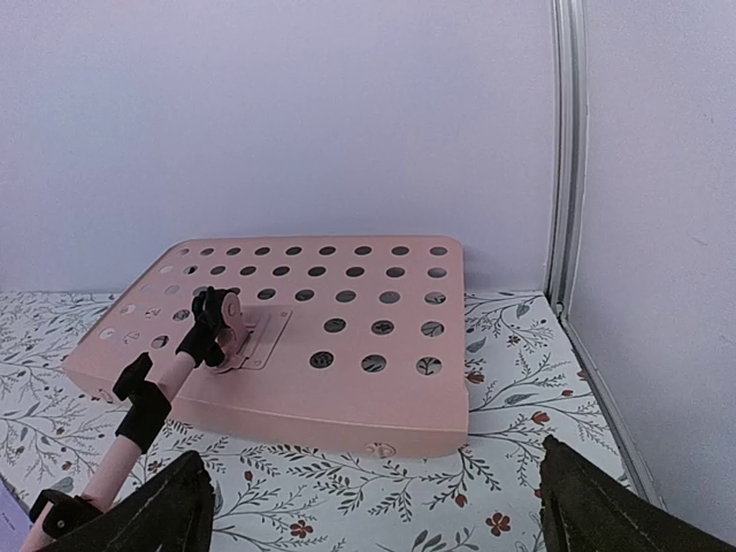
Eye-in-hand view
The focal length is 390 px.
camera depth of point (130, 312): 15.5 inches
less depth (point (442, 376) vs point (71, 107)): Point (442, 376)
line length point (71, 107) to point (130, 312): 14.2 inches
point (676, 133) vs point (569, 407) nearer: Point (676, 133)
lens-to-point (373, 405) distance: 10.5 inches
